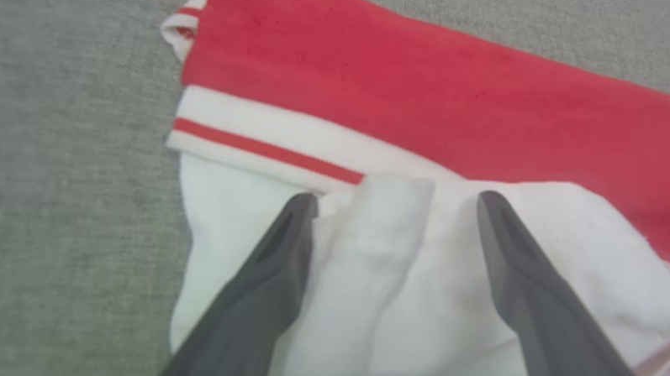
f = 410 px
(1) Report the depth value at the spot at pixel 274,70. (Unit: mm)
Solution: 138mm
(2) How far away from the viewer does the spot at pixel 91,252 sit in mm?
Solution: 115mm
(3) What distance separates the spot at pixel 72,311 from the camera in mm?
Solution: 111mm
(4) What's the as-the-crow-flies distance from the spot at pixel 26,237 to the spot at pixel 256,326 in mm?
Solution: 74mm
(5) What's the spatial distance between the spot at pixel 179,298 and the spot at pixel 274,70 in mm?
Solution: 73mm
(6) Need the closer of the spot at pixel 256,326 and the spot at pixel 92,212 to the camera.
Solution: the spot at pixel 256,326
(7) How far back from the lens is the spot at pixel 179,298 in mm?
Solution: 115mm
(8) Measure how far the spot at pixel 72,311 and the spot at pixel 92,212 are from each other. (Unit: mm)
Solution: 24mm
